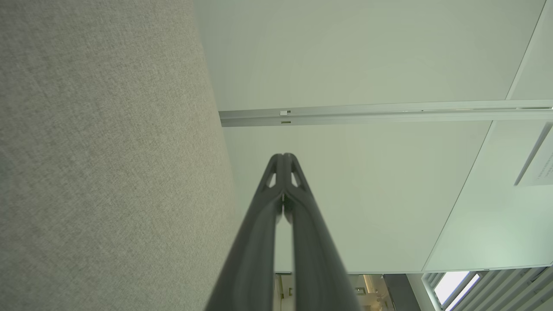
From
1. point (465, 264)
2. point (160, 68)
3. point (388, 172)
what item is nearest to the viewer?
point (160, 68)

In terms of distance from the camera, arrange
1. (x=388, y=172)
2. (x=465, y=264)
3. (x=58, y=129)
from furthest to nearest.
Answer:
1. (x=465, y=264)
2. (x=388, y=172)
3. (x=58, y=129)

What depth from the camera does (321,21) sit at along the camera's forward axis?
580 millimetres

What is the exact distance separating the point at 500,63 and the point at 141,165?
2.917 feet

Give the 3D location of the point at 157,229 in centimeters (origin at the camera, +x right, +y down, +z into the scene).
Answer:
(-12.5, 8.6, 21.1)

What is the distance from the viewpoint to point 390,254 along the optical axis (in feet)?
3.383

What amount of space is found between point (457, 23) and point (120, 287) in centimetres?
84.1

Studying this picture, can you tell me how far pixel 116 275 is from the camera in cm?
16.1

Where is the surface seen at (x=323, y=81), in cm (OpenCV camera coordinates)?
(14.1, -20.4, 66.3)

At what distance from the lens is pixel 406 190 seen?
83.9 cm

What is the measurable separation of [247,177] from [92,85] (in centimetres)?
77.0

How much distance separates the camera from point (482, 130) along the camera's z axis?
682 millimetres

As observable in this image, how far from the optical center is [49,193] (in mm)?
117

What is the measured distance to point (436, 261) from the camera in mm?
1027

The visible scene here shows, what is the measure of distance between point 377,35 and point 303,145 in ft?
1.360

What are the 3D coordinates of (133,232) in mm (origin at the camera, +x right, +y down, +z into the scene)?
(-129, 77, 181)

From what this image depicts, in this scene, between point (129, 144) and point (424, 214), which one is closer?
point (129, 144)

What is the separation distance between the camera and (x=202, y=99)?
327 millimetres

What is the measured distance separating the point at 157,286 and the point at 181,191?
0.334 feet

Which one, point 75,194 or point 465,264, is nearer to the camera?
point 75,194

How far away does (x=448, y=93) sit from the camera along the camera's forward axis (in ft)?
2.078

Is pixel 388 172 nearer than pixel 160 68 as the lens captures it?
No

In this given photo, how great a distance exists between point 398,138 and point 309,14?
1.627 ft
